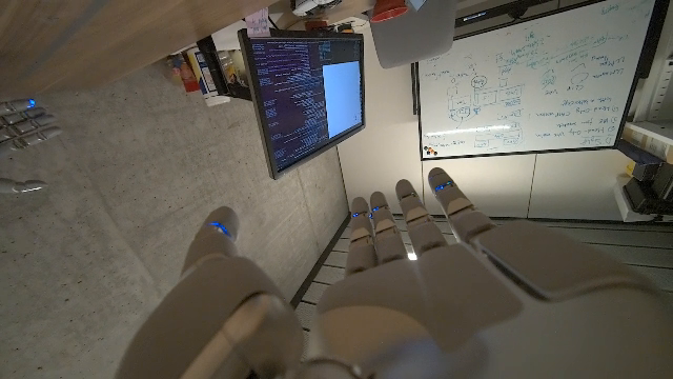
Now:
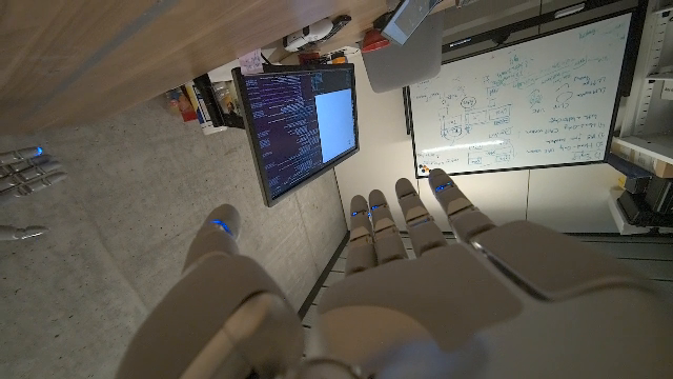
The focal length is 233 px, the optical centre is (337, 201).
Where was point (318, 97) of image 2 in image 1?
[325, 67]
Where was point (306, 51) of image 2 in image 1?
[314, 17]
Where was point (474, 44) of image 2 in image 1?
[489, 19]
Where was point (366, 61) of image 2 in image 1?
[375, 33]
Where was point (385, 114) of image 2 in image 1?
[391, 92]
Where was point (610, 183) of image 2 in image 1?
[618, 170]
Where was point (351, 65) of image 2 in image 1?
[360, 36]
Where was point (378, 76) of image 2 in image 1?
[387, 49]
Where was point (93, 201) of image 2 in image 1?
[96, 170]
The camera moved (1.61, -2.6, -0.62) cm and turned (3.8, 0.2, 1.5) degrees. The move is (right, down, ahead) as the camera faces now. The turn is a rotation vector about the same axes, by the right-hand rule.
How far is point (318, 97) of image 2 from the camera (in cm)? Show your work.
In image 1: (325, 67)
Lens distortion: small, but non-square pixels can throw off triangulation
Depth by eye ≈ 88.2 cm
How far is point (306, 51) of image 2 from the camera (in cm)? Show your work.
In image 1: (314, 17)
Lens distortion: small, but non-square pixels can throw off triangulation
Depth by eye ≈ 101.1 cm
